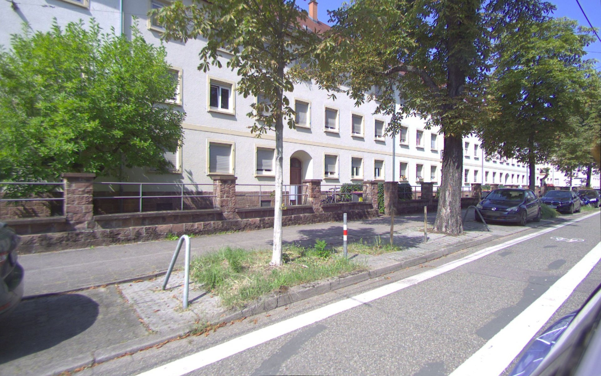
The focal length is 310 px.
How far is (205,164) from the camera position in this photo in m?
15.0

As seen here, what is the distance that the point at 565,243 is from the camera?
26.8ft

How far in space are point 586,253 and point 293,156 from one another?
14570 millimetres

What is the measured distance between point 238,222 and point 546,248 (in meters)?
8.03

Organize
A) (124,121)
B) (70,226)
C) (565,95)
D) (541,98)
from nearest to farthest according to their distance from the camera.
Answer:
1. (70,226)
2. (124,121)
3. (565,95)
4. (541,98)

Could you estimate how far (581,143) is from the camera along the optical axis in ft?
76.8

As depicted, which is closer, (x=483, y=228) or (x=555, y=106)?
(x=483, y=228)

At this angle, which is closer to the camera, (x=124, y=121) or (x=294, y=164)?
(x=124, y=121)

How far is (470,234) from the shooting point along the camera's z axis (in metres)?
8.68

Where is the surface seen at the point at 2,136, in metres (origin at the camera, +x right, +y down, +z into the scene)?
(-7.06, -1.11, 7.46)

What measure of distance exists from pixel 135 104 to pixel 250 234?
15.9ft

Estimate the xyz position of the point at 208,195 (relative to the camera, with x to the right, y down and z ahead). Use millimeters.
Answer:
(-2559, 305, 9043)

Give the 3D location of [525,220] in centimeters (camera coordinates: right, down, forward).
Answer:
(903, 138, 1225)

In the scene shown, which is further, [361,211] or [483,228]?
[361,211]

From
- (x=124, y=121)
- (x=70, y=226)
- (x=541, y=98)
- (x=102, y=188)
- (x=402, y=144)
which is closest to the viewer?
(x=70, y=226)

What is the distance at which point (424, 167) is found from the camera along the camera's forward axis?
2874cm

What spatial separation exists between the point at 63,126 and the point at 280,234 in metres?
6.30

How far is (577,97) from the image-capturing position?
1436 centimetres

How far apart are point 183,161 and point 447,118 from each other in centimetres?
1101

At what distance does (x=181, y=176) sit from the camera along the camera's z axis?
1428cm

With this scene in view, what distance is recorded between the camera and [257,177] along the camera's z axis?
1697 centimetres

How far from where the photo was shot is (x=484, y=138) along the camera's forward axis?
1715 cm

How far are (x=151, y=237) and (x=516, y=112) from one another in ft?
64.1
